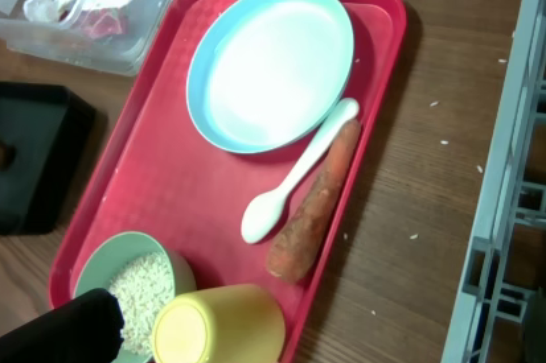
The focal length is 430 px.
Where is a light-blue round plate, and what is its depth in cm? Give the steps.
Position in the image: (269, 70)
Opposite edges: (203, 135), (338, 1)
Span in pixels = sqrt((338 - 203)^2 + (135 - 1)^2) = 190 px
True span: about 18.7 cm
Depth = focal length * true span / span in pixels = 430 * 18.7 / 190 = 42.3 cm
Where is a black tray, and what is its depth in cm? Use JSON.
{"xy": [37, 116], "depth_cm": 57.8}
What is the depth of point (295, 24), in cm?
44.2
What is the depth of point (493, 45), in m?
0.35
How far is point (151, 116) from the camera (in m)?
0.49
